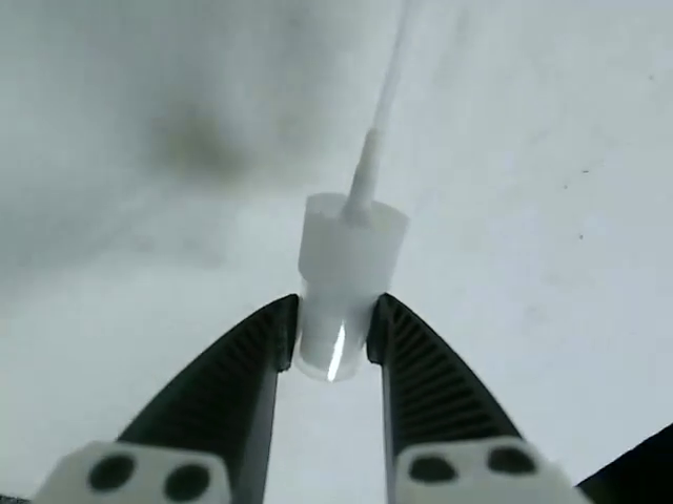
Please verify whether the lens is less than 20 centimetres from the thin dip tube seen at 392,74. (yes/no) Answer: yes
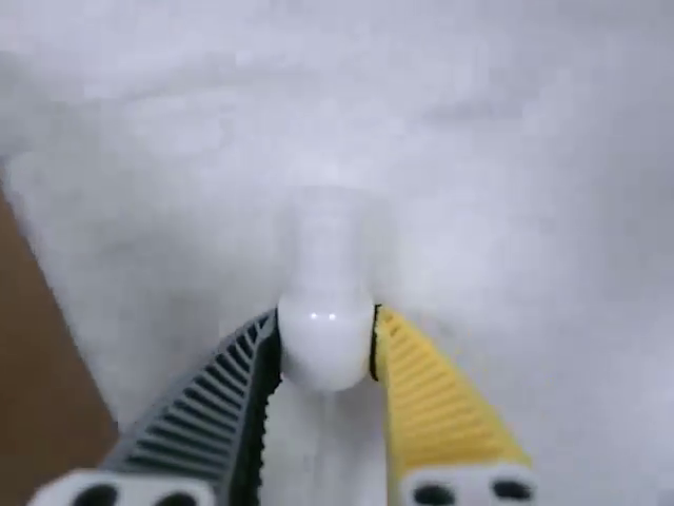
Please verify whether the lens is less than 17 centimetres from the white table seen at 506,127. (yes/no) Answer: yes
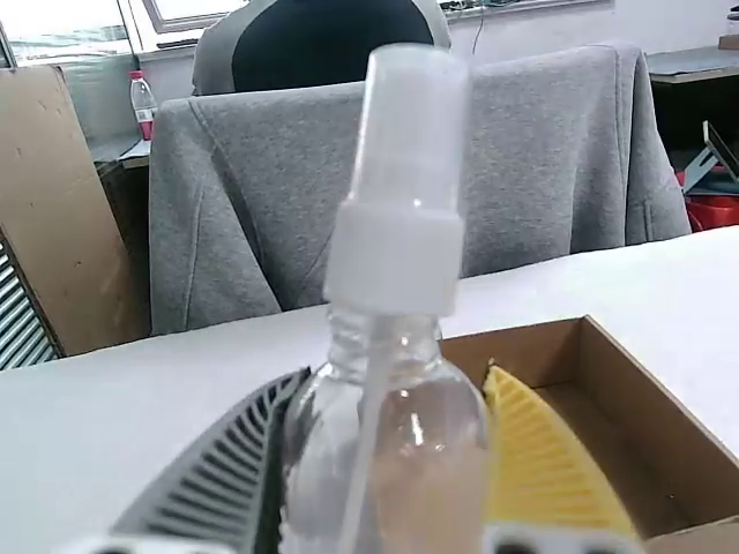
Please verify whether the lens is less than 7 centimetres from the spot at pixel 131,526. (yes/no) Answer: no
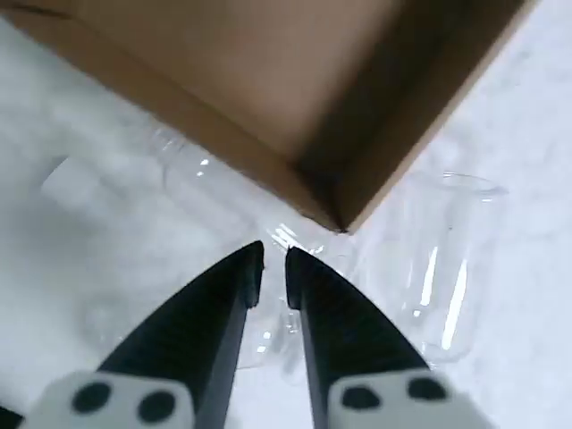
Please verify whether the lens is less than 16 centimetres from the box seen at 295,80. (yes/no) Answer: no
